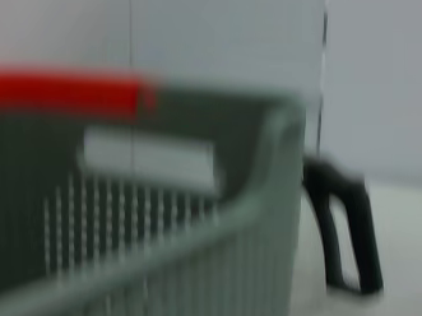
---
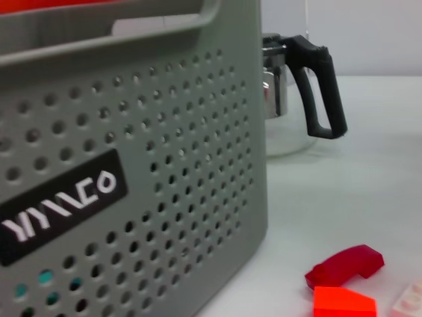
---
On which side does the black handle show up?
Right
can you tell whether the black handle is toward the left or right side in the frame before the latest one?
Right
